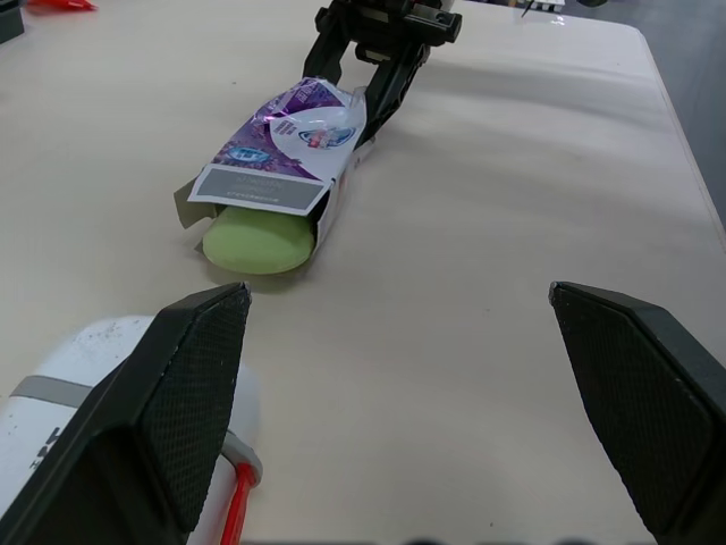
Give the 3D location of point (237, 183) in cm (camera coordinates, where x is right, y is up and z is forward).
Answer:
(-6.0, 4.2, 20.8)

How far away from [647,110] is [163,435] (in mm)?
454

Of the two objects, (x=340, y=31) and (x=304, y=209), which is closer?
(x=304, y=209)

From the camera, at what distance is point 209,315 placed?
3.11 inches

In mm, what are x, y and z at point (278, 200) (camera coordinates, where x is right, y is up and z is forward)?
(-39, 33, 202)

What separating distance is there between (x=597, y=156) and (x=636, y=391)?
0.298 metres

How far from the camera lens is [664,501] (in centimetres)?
6.5

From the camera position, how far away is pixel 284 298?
0.204 m

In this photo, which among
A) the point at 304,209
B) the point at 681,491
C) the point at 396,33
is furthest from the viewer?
the point at 396,33

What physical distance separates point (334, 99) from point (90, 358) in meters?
0.187

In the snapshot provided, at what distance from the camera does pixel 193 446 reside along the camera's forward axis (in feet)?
0.229

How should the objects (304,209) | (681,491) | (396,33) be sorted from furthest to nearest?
(396,33)
(304,209)
(681,491)

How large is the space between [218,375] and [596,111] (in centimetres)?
39.9

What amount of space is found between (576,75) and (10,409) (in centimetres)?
48.7

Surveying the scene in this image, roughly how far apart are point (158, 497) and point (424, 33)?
27.5cm

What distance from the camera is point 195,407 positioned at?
0.071m

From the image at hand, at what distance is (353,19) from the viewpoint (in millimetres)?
289

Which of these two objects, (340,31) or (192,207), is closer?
(192,207)

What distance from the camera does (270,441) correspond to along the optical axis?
150 millimetres

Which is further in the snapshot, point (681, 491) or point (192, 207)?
point (192, 207)

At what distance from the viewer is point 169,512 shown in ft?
0.211

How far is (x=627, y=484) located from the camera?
74 mm

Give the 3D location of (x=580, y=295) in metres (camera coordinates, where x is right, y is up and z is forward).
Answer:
(0.044, -0.005, 0.091)
